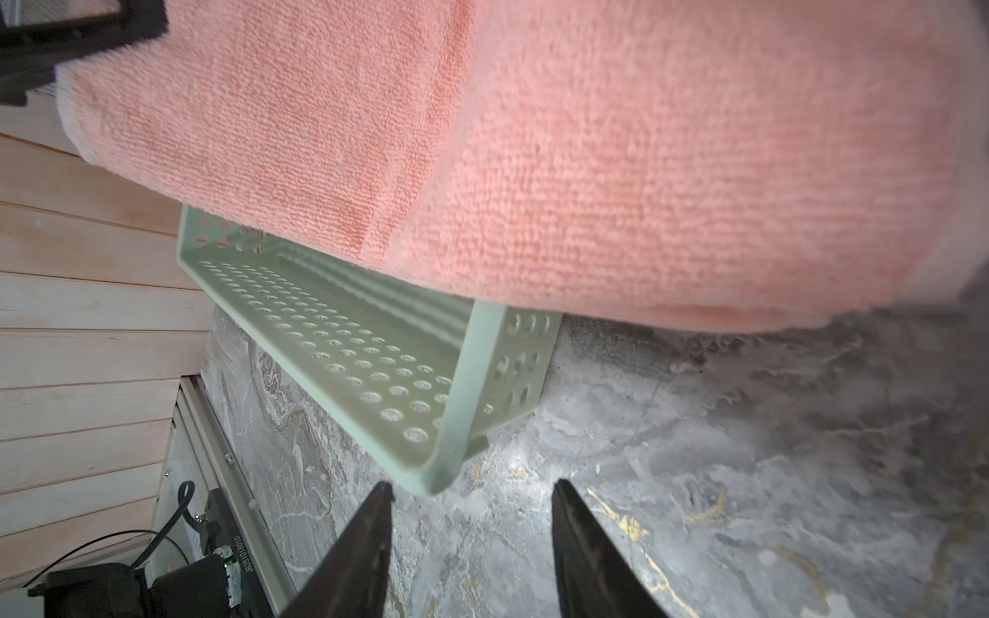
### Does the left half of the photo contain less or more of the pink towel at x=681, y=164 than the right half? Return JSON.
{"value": "less"}

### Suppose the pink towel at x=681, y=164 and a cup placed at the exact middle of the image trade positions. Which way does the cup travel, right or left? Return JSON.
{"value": "right"}

